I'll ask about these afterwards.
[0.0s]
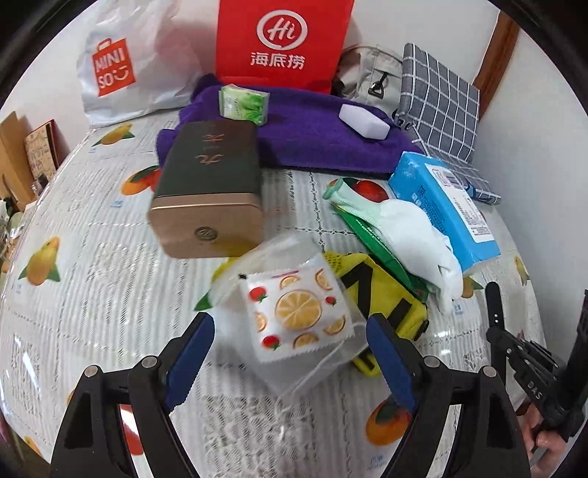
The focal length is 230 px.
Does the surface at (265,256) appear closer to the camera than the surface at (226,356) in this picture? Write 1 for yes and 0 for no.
0
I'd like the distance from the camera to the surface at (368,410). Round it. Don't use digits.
thirteen centimetres
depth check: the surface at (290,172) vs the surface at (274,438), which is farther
the surface at (290,172)
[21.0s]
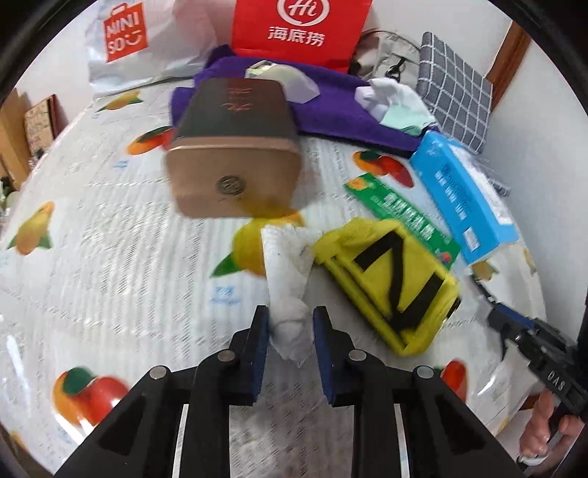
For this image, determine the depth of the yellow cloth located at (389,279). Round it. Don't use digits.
fourteen centimetres
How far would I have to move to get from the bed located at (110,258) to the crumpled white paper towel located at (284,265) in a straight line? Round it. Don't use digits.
twelve centimetres
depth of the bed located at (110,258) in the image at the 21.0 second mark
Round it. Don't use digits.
twelve centimetres
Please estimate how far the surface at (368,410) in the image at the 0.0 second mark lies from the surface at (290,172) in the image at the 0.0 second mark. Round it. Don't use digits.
twenty-five centimetres
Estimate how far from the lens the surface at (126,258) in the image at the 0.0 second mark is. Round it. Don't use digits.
sixteen centimetres
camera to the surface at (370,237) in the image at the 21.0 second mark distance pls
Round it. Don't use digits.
fourteen centimetres
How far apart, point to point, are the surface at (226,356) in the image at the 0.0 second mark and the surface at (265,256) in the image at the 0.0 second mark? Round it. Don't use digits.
eight centimetres
